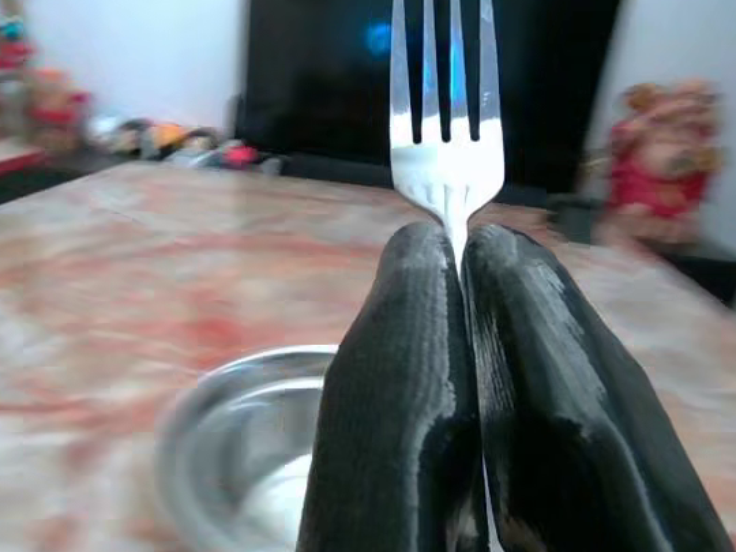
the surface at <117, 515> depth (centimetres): 24.8
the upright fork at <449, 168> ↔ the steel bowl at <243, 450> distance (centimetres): 19.7
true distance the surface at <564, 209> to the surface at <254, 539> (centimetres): 74.9
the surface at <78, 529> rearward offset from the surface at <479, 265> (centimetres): 16.0
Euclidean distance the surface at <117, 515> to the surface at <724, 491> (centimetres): 32.5
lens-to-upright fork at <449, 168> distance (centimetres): 11.3
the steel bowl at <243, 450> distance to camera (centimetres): 26.1
